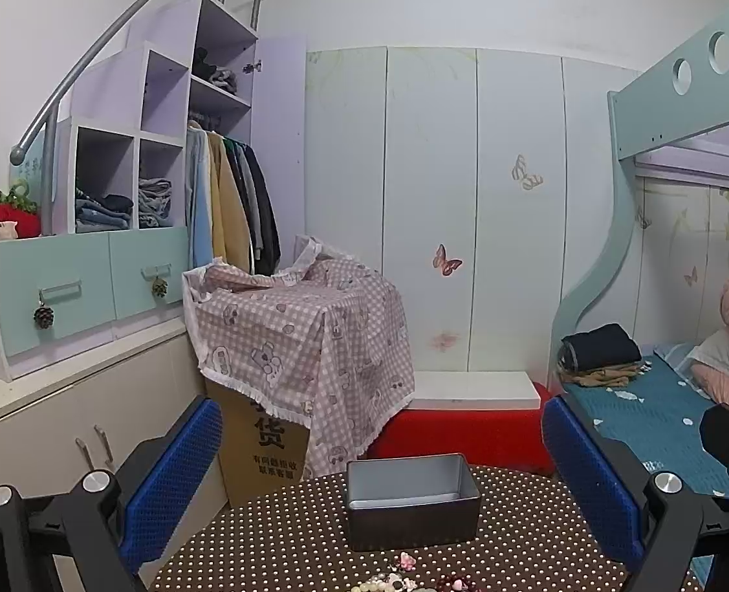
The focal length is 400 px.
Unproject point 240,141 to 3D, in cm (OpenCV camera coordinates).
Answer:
(-57.6, -70.6, 169.0)

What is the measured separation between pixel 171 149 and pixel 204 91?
312 millimetres

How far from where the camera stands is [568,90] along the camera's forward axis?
1.457m

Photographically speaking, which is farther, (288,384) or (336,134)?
(336,134)

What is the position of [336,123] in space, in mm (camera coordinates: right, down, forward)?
(-132, -779, 1693)

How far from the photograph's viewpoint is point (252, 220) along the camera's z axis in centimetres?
153.9

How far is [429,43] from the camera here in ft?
5.126

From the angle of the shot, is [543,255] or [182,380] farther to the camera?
[543,255]

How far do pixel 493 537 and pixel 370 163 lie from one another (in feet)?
5.168

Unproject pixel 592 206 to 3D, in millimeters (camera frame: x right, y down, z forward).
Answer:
(1000, -390, 1526)

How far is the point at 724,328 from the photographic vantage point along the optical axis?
1.130 meters

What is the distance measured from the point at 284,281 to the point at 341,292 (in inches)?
15.81

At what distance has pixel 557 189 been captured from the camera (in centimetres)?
155.1

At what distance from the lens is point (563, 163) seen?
1.524 meters

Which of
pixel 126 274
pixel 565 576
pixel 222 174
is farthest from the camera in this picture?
pixel 222 174

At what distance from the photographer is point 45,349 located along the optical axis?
0.711 meters

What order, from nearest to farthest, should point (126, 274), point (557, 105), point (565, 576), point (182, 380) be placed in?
point (565, 576) → point (126, 274) → point (182, 380) → point (557, 105)

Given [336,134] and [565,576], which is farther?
[336,134]

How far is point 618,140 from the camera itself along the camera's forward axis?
1.403m

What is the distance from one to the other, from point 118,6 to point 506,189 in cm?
187.4

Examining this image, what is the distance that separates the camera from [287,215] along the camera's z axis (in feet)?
5.665

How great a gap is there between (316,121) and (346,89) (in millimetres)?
204

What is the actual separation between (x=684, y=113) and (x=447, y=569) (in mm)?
1330
